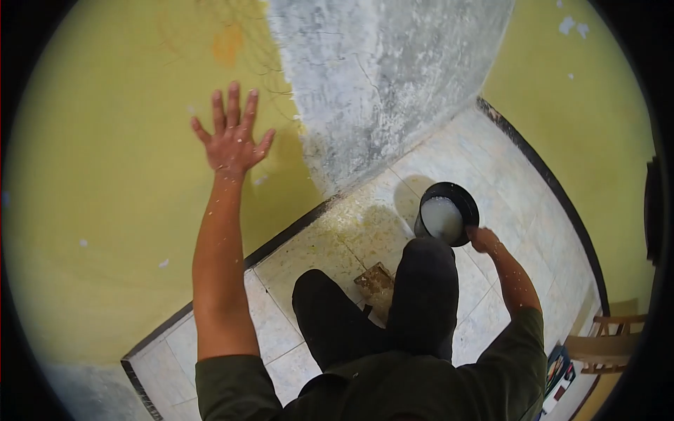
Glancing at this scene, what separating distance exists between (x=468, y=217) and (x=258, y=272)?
89.9 centimetres

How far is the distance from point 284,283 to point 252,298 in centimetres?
17.2

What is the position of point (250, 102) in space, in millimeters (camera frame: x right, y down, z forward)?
(-137, -180, 307)

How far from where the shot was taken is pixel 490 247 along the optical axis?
45.8 centimetres

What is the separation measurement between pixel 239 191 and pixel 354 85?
344 millimetres

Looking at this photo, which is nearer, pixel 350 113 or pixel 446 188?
pixel 350 113

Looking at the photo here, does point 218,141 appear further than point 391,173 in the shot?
No

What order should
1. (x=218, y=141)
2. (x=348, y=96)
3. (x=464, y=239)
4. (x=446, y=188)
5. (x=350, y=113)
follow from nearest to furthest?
(x=218, y=141) → (x=348, y=96) → (x=350, y=113) → (x=464, y=239) → (x=446, y=188)

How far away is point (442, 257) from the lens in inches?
17.53

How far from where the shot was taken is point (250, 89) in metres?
0.294

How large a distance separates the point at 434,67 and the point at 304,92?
1.574ft

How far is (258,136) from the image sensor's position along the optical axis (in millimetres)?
387

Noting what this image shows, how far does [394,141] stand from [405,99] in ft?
0.727

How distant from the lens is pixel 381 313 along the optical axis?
0.778m

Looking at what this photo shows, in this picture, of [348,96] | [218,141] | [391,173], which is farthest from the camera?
[391,173]

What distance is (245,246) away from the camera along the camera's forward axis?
72.7 centimetres

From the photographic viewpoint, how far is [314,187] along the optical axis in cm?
71.8

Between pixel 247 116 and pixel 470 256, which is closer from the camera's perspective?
pixel 247 116

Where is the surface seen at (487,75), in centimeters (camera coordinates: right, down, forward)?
(89.8, -78.5, 81.2)

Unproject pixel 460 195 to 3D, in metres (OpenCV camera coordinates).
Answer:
(0.481, -0.059, 0.704)

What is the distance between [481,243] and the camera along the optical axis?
0.504 metres

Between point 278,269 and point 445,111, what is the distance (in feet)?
3.603

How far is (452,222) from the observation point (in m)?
0.714
